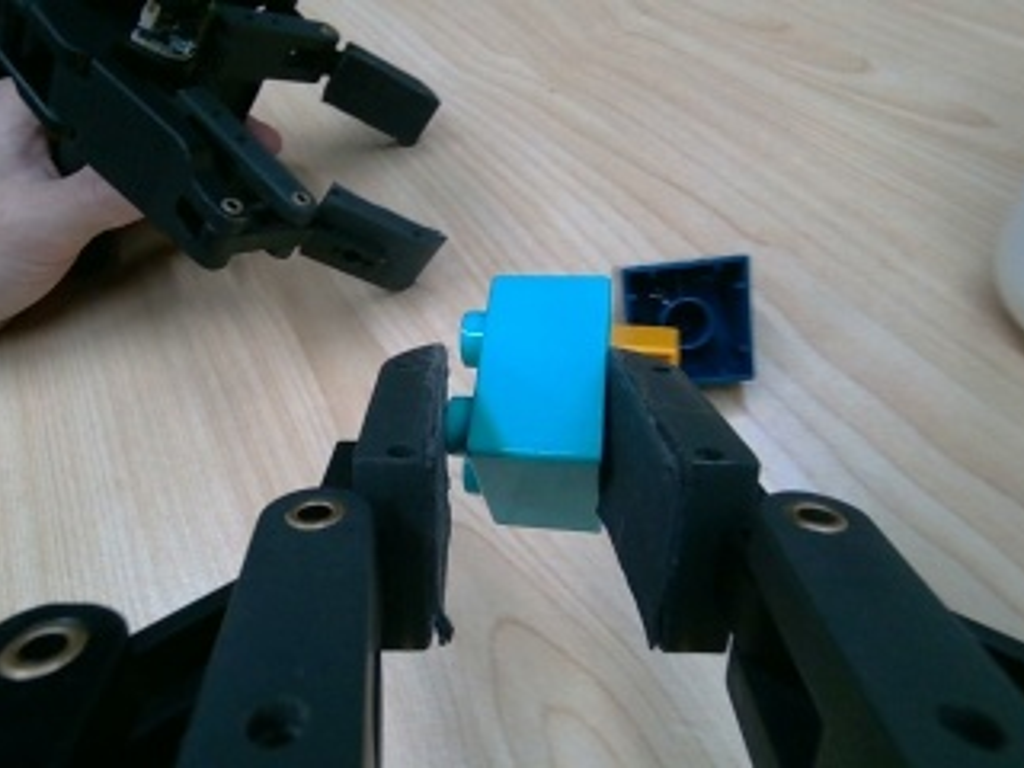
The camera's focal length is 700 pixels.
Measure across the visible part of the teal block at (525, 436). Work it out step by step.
Physical size ≈ 4.3 cm
Opposite edges: (521, 524), (534, 278)
Size in the image = √((534 − 521)² + (524 − 278)²) = 246 px
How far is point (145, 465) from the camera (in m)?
0.203
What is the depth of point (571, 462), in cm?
9.8
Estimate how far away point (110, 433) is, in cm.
21.3
